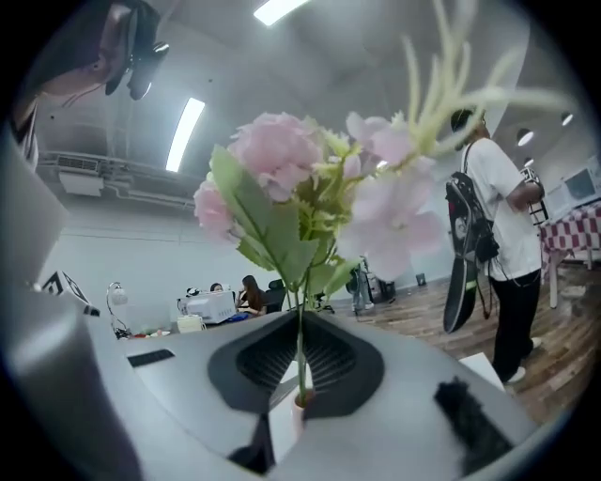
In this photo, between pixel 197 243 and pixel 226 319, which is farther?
pixel 197 243

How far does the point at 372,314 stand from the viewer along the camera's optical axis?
232.0 cm

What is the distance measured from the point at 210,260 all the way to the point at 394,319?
3689mm

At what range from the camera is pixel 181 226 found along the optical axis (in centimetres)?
253.1

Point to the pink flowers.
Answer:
[281,159]

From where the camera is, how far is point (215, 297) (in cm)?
102.5

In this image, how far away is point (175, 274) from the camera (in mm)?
2154

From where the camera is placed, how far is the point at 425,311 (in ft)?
5.24

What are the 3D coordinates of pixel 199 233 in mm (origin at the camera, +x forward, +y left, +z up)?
(2816, 2351, 182)

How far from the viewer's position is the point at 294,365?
1.095ft

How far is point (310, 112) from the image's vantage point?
2.15 m

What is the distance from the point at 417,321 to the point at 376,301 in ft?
5.27

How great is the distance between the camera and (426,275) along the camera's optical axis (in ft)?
9.45

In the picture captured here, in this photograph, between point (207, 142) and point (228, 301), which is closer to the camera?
point (228, 301)

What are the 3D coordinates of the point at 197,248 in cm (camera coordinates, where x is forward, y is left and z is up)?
(268.5, 229.4, -15.4)

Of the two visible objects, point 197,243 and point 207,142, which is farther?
point 197,243

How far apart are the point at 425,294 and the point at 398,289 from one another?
41.76 inches

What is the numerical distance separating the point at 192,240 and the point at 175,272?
0.79 m
